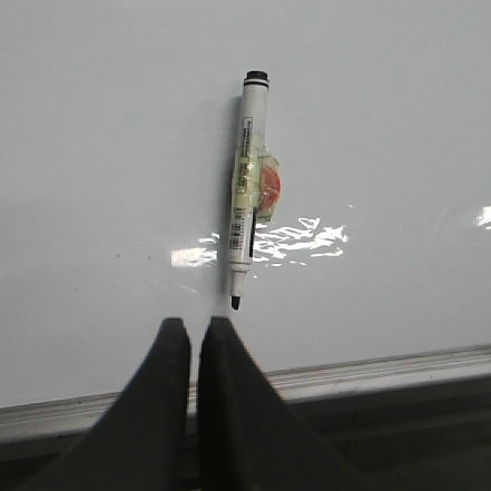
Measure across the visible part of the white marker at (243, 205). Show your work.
True size ≈ 13.6 cm
Edges: (232, 306), (259, 71)
Apparent size = sqrt((259 - 232)^2 + (306 - 71)^2) = 237 px
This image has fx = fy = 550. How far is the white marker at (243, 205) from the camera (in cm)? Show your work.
Depth = focal length * true size / apparent size = 550 * 13.6 / 237 = 31.6 cm
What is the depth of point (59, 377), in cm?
31.7
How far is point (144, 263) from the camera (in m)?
0.327
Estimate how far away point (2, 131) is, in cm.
32.1
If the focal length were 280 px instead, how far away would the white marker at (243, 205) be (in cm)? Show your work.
Depth = focal length * true size / apparent size = 280 * 13.6 / 237 = 16.1 cm
